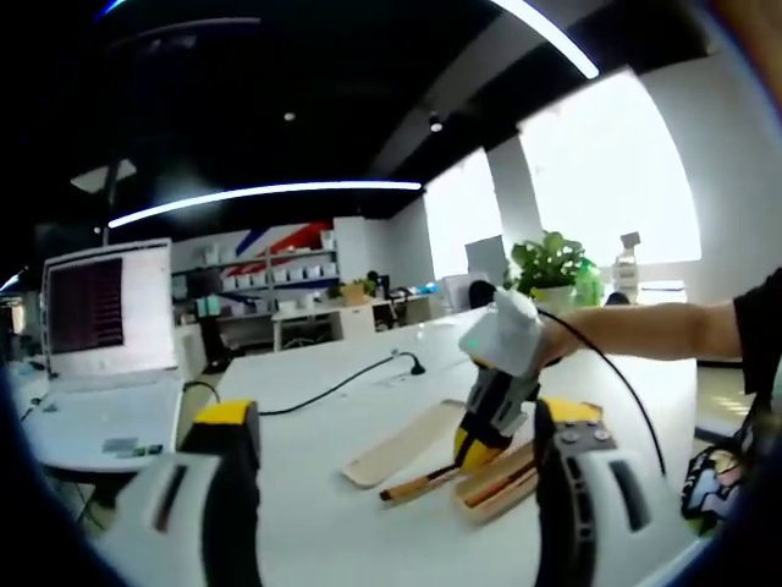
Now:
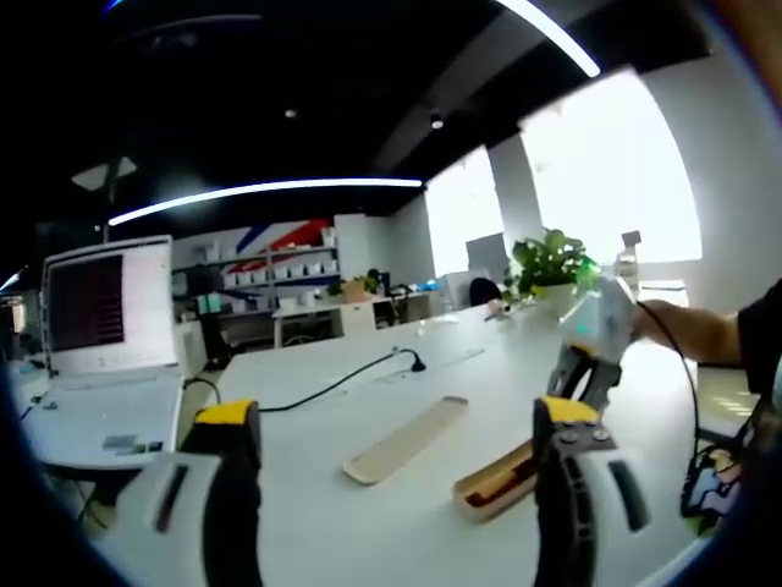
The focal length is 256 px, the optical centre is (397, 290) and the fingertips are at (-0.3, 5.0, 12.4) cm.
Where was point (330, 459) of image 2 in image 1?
[329, 461]
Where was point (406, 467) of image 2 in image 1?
[404, 470]
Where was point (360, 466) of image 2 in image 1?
[359, 469]
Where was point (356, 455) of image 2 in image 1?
[355, 458]
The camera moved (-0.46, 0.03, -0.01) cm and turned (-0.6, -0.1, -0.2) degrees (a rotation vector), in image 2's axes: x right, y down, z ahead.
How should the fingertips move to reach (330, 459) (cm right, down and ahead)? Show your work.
Match in image 1: (329, 461)
Lens distortion: too large to triangulate
Depth ≈ 28.5 cm
Right of the camera ≈ -9.1 cm
Down from the camera ≈ 22.9 cm
Offset = (right, down, depth) − fingertips = (-9.1, 22.9, 28.5) − (-0.3, 5.0, 12.4) = (-8.8, 17.9, 16.1) cm
If I closed now, would that point be between the fingertips? no
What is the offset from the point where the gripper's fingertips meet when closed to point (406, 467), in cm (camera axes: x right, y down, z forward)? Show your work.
Match in image 1: (404, 470)
Lens distortion: too large to triangulate
Depth ≈ 25.9 cm
Right of the camera ≈ 1.1 cm
Down from the camera ≈ 21.7 cm
Offset = (right, down, depth) − fingertips = (1.1, 21.7, 25.9) − (-0.3, 5.0, 12.4) = (1.4, 16.7, 13.5) cm
If I closed now, would that point be between the fingertips? no
